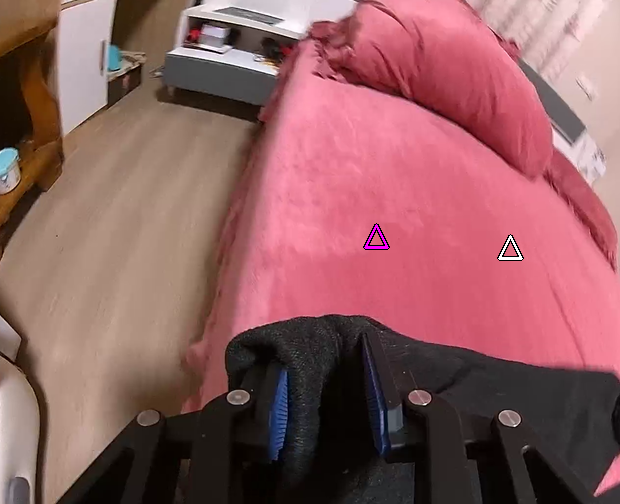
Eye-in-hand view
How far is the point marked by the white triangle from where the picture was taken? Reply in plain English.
Maybe 432 millimetres.
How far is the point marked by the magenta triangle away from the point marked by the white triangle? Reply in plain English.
About 288 millimetres, straight-line.
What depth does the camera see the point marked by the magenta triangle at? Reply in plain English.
I'd say 328 millimetres.
